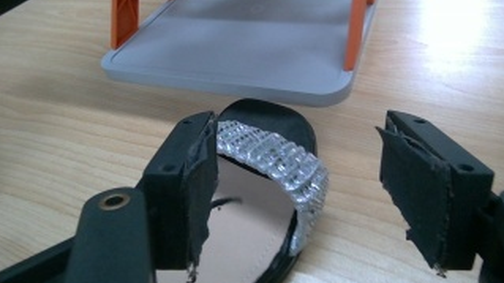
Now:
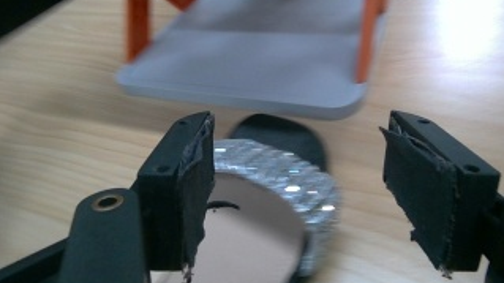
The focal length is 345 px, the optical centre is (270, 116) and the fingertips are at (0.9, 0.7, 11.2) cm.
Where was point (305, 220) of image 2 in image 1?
[294, 198]
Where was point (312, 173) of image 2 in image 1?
[297, 153]
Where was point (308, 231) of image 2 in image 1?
[296, 210]
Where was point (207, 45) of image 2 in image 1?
[195, 32]
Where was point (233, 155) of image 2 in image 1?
[221, 136]
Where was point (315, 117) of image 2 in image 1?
[302, 103]
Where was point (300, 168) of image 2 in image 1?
[286, 148]
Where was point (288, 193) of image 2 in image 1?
[277, 172]
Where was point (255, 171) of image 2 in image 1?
[242, 150]
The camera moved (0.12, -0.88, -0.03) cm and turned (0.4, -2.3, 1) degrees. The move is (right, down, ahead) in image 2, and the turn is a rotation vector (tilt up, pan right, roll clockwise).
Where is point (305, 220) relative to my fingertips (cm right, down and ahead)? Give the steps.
Match in image 1: (294, 198)
Lens distortion: small
With the camera's turn undone = (294, 198) rotated by (-0.4, 2.3, -1) degrees = (309, 200)
Shift in y = 200 - 220 = -20 px
Pixels from centre = 200 - 116 = 84 px
Depth = (focal length * move down - pixels from centre * move ahead) / shift = (345 * (-0.88) - 84 * (-0.03)) / (-20) = (-303.6 - (-2.52)) / (-20) = -301.08 / (-20) = 15.1 cm
Right of the camera = (x - centre x) * depth / focal length = (305 - 270) * 15.1 / 345 = 1.5 cm
Down from the camera = (y - centre y) * depth / focal length = (220 - 116) * 15.1 / 345 = 4.6 cm
Offset = (right, down, depth) - fingertips = (1.5, 4.6, 15.1) - (0.9, 0.7, 11.2) = (0.6, 3.9, 3.9) cm
Between the fingers? no
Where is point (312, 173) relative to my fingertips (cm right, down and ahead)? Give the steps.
Match in image 1: (297, 153)
Lens distortion: small
With the camera's turn undone = (297, 153) rotated by (-0.4, 2.3, -1) degrees = (312, 155)
Shift in y = 155 - 173 = -18 px
Pixels from centre = 155 - 116 = 39 px
Depth = (focal length * move down - pixels from centre * move ahead) / shift = (345 * (-0.88) - 39 * (-0.03)) / (-18) = (-303.6 - (-1.17)) / (-18) = -302.43 / (-18) = 16.8 cm
Right of the camera = (x - centre x) * depth / focal length = (312 - 270) * 16.8 / 345 = 2.0 cm
Down from the camera = (y - centre y) * depth / focal length = (173 - 116) * 16.8 / 345 = 2.8 cm
Offset = (right, down, depth) - fingertips = (2.0, 2.8, 16.8) - (0.9, 0.7, 11.2) = (1.1, 2.1, 5.6) cm
Between the fingers? no
